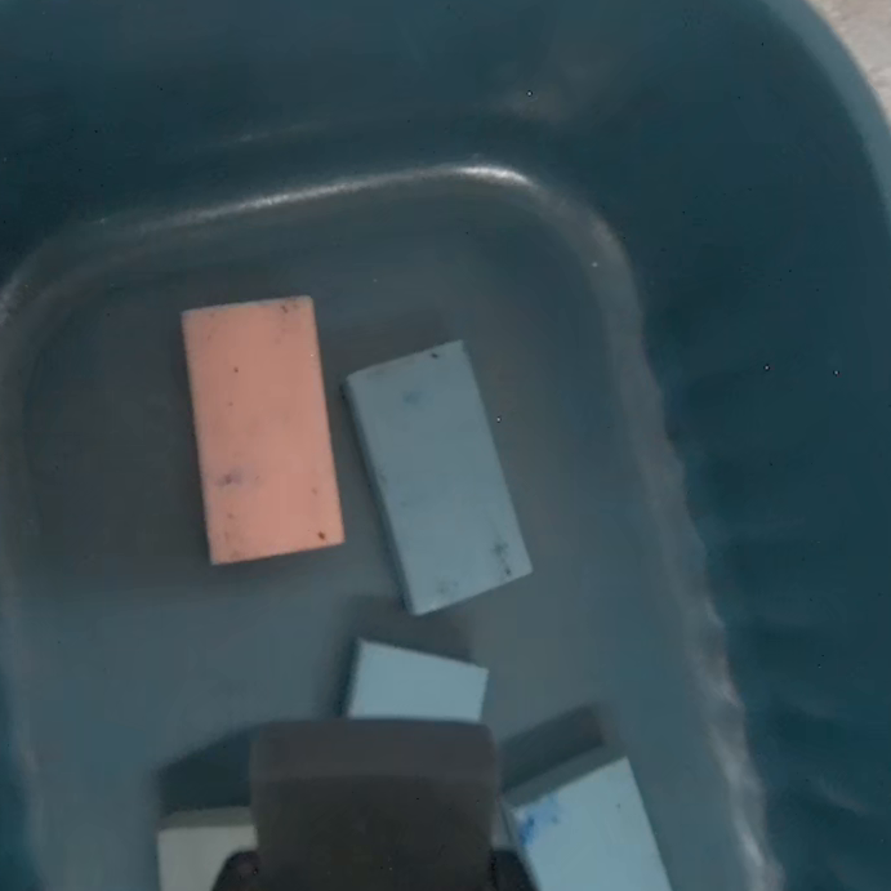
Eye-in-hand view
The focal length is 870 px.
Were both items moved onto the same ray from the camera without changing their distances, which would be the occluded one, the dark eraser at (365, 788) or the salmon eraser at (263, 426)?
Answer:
The salmon eraser.
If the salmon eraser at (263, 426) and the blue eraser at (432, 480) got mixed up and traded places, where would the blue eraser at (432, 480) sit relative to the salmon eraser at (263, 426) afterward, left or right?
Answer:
Left.
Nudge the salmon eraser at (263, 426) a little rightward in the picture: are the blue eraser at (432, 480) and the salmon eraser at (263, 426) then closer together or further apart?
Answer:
Closer together.
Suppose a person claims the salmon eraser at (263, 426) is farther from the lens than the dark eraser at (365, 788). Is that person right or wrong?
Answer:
Right.
